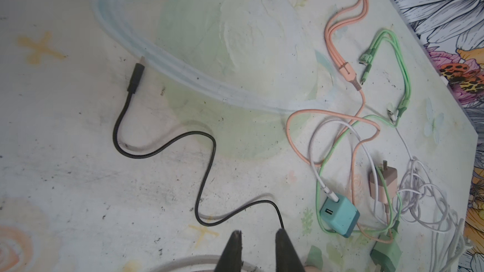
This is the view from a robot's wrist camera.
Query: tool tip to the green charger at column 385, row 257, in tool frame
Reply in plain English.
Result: Should be 213 mm to the right, 224 mm down and 130 mm forward.
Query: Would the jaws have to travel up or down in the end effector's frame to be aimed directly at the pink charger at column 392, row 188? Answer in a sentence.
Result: In the gripper's own frame, pointing straight at the pink charger at column 392, row 188 requires the gripper to move down.
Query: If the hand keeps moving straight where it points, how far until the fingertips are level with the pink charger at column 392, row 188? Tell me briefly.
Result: 177 mm forward.
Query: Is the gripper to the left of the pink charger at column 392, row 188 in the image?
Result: yes
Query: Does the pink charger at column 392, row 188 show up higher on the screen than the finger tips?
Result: Yes.
